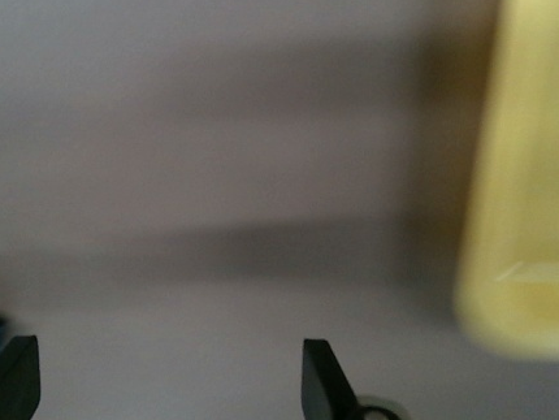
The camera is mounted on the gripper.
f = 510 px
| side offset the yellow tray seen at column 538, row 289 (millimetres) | right: 161 |
